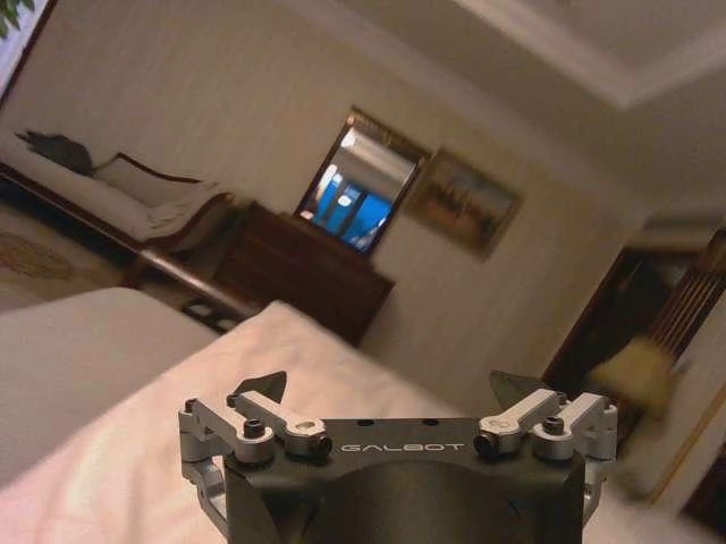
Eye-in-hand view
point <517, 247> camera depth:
365.0 centimetres
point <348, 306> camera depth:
313.5 centimetres
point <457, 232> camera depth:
361.1 centimetres
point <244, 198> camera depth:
296.2 centimetres
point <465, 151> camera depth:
354.6 centimetres
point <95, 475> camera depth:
52.5 centimetres
